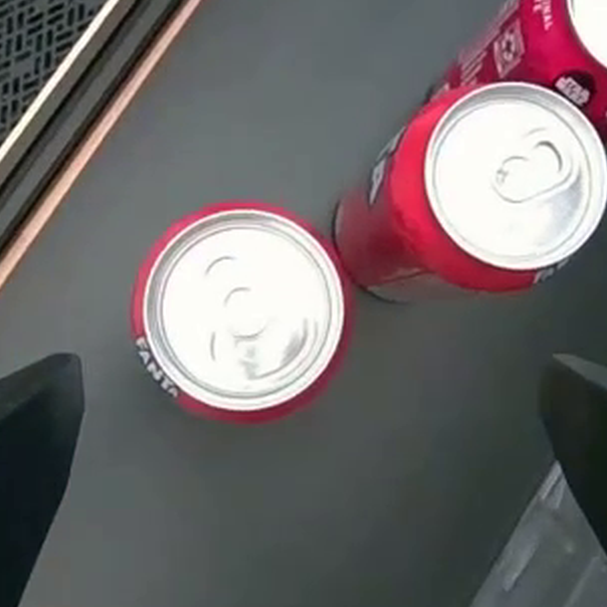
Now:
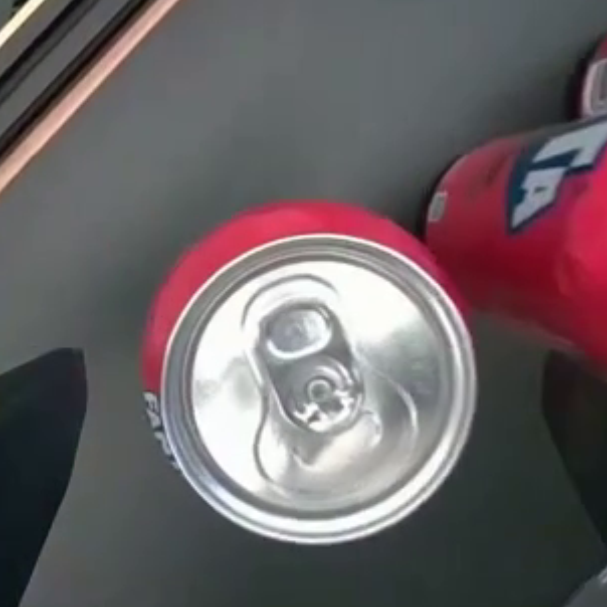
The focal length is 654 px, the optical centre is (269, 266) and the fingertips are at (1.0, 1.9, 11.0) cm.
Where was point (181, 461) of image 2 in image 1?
[162, 363]
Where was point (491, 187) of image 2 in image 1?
[360, 187]
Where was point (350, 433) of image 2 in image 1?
[270, 334]
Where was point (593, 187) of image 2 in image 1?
[397, 161]
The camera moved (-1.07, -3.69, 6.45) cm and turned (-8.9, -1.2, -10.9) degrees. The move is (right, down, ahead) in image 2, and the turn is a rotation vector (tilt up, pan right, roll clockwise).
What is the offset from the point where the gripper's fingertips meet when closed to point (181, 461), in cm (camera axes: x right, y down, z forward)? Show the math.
Same point in image 1: (162, 363)
Lens distortion: small
With the camera's turn undone = (162, 363) rotated by (8.9, 1.2, 10.9) degrees = (170, 241)
Disparity in y = 241 - 461 = -220 px
Pixels from centre = 241 - 266 = -25 px
Depth = (focal length × move down - pixels from centre × move ahead) / disparity = (654 × (-3.69) - (-25) × 6.45) / (-220) = (-2413.26 - (-161.25)) / (-220) = -2252.01 / (-220) = 10.2 cm
Right of the camera = (x - centre x) × depth / focal length = (181 - 269) × 10.2 / 654 = -1.4 cm
Down from the camera = (y - centre y) × depth / focal length = (461 - 266) × 10.2 / 654 = 3.0 cm
Offset = (right, down, depth) - fingertips = (-1.4, 3.0, 10.2) - (1.0, 1.9, 11.0) = (-2.4, 1.1, -0.8) cm
Between the fingers? maybe
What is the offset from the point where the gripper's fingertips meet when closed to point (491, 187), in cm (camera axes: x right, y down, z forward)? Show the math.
Same point in image 1: (360, 187)
Lens distortion: small
With the camera's turn undone = (360, 187) rotated by (8.9, 1.2, 10.9) degrees = (400, 102)
Disparity in x = 400 - 491 = -91 px
Pixels from centre = 400 - 269 = 131 px
Depth = (focal length × move right - pixels from centre × move ahead) / disparity = (654 × (-1.07) - 131 × 6.45) / (-91) = (-699.78 - 844.95) / (-91) = -1544.73 / (-91) = 17.0 cm
Right of the camera = (x - centre x) × depth / focal length = (491 - 269) × 17.0 / 654 = 5.8 cm
Down from the camera = (y - centre y) × depth / focal length = (187 - 266) × 17.0 / 654 = -2.1 cm
Offset = (right, down, depth) - fingertips = (5.8, -2.1, 17.0) - (1.0, 1.9, 11.0) = (4.8, -4.0, 6.0) cm
Between the fingers? no
